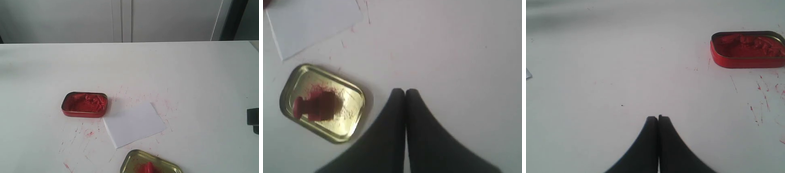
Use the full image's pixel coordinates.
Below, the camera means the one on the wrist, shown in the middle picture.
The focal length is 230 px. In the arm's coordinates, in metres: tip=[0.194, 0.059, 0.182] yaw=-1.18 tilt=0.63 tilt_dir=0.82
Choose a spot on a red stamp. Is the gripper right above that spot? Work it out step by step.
Red stamp: at (313, 107)
Going straight down, the gripper lands at: (441, 110)
Offset right in the image ≈ -0.160 m
Offset up in the image ≈ 0.000 m
Image right, in the arm's axes = (cos(yaw), sin(yaw)) = (cos(-1.18), sin(-1.18)) = (0.381, -0.925)
Image up, in the arm's axes = (-sin(yaw), cos(yaw)) = (0.925, 0.381)
Move = offset right × image right + offset up × image up = -0.160 × (0.381, -0.925) + 0.000 × (0.925, 0.381) = (-0.061, 0.148) m
Goal = tip + move = (0.194, 0.059) + (-0.061, 0.148) = (0.133, 0.207) m
Length of the move = √((-0.061)² + 0.148²) = 0.160 m
Lined up (within 0.02 m)? 0.160 ≥ 0.02, so no
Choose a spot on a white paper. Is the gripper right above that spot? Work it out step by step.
White paper: at (313, 10)
Going straight down, the gripper lands at: (441, 110)
Offset right in the image ≈ -0.203 m
Offset up in the image ≈ 0.152 m
Image right, in the arm's axes = (cos(yaw), sin(yaw)) = (cos(-1.18), sin(-1.18)) = (0.381, -0.925)
Image up, in the arm's axes = (-sin(yaw), cos(yaw)) = (0.925, 0.381)
Move = offset right × image right + offset up × image up = -0.203 × (0.381, -0.925) + 0.152 × (0.925, 0.381) = (0.063, 0.246) m
Goal = tip + move = (0.194, 0.059) + (0.063, 0.246) = (0.257, 0.305) m
Length of the move = √(0.063² + 0.246²) = 0.254 m
Lined up (within 0.02 m)? 0.254 ≥ 0.02, so no
